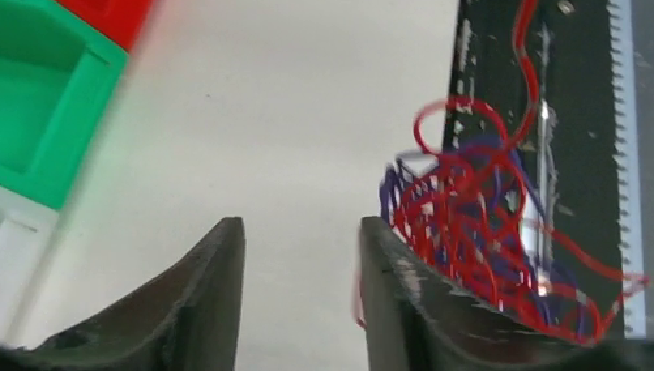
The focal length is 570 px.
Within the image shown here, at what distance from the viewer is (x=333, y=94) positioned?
0.41 m

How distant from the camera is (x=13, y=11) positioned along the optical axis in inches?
13.85

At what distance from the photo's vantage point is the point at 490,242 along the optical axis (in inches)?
14.63

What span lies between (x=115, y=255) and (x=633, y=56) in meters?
0.40

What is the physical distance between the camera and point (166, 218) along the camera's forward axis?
14.75 inches

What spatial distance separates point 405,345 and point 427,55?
1.236 feet

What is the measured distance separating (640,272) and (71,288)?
36.2 cm

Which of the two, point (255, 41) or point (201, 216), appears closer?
point (201, 216)

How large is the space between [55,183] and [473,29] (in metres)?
0.32

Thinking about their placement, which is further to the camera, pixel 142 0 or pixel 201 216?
pixel 142 0

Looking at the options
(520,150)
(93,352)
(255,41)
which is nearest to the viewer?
(93,352)

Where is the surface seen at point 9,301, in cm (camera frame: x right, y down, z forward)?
(-18.4, 6.7, 32.2)

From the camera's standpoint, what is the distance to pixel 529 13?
43.8cm

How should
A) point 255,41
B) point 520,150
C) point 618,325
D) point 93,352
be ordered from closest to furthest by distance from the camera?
point 93,352
point 618,325
point 520,150
point 255,41

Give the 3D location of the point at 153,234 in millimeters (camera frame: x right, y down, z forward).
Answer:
(-115, 32, 371)

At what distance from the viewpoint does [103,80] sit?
0.37m

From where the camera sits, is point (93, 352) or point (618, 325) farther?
point (618, 325)

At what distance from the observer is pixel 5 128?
39.4 centimetres

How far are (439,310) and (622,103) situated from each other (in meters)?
0.39

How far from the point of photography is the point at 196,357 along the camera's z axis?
0.262 feet

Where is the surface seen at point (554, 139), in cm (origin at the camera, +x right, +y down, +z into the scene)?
(15.9, -3.3, 39.9)

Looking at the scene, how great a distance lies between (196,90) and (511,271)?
25.0cm

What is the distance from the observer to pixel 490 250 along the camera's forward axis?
370 millimetres
